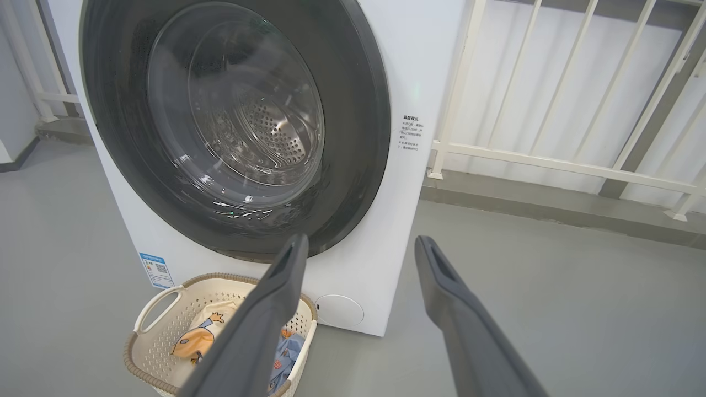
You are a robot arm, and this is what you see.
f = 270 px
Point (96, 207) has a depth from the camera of 94.0 centimetres.
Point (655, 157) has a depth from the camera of 110.2 centimetres.
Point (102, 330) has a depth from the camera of 56.1 centimetres.
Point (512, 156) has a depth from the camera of 115.8 centimetres.
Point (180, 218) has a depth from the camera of 47.8 centimetres.
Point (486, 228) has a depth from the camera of 106.1 centimetres.
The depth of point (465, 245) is 94.7 centimetres.
